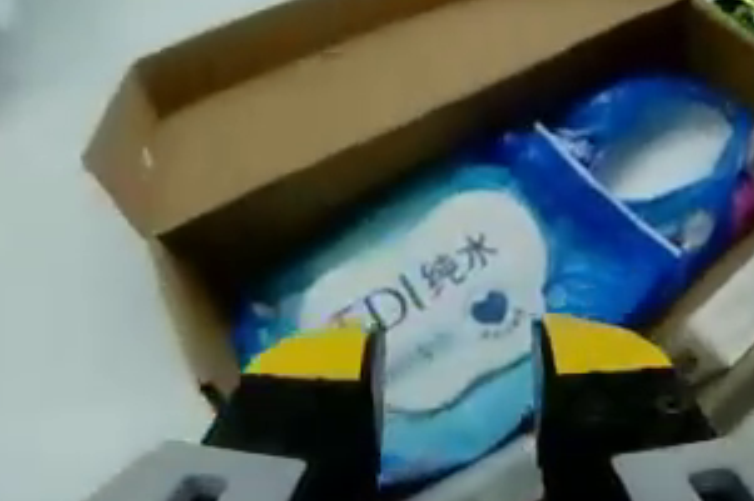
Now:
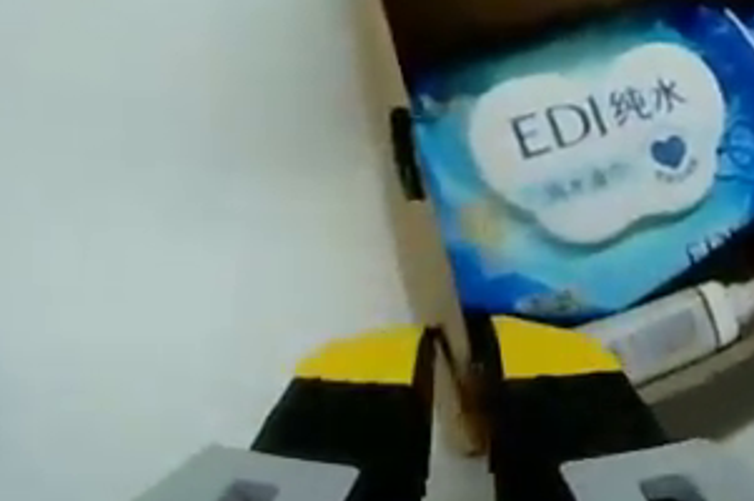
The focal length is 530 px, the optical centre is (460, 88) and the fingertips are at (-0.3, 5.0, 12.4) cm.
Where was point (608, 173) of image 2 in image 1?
[433, 346]
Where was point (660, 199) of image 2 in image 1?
[490, 356]
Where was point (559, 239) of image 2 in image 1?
[404, 410]
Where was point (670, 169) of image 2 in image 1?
[494, 325]
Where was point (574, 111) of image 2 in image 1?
[390, 294]
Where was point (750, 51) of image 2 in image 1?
[565, 167]
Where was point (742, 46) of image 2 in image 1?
[556, 165]
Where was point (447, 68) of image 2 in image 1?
[269, 275]
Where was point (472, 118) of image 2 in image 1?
[301, 317]
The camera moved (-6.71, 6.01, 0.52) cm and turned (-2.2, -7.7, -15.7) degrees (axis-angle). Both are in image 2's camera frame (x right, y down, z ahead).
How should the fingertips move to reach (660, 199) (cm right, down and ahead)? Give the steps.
Match in image 1: (490, 356)
Lens distortion: too large to triangulate
Estimated depth ≈ 19.1 cm
Right of the camera ≈ 7.7 cm
Down from the camera ≈ 4.3 cm
Offset = (right, down, depth) - fingertips = (7.7, 4.3, 19.1) - (-0.3, 5.0, 12.4) = (8.0, -0.7, 6.7) cm
Is that point where the fingertips would close? no
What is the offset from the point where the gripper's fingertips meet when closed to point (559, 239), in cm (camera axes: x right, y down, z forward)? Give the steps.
Match in image 1: (404, 410)
Lens distortion: too large to triangulate
Estimated depth ≈ 18.6 cm
Right of the camera ≈ 3.6 cm
Down from the camera ≈ 5.5 cm
Offset = (right, down, depth) - fingertips = (3.6, 5.5, 18.6) - (-0.3, 5.0, 12.4) = (3.9, 0.5, 6.2) cm
Is that point where the fingertips would close? no
